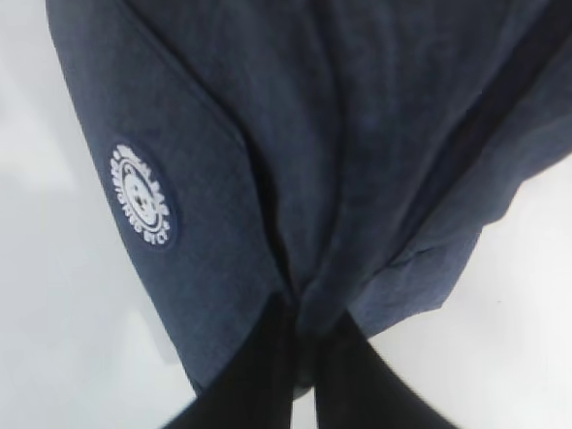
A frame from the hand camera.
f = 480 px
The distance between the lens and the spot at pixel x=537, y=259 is 25.1 centimetres.
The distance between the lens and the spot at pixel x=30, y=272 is 23.3 centimetres.
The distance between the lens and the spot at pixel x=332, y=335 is 9.5 centimetres.
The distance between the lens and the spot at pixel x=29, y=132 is 25.4 centimetres.
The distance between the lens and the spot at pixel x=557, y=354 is 23.8 centimetres.
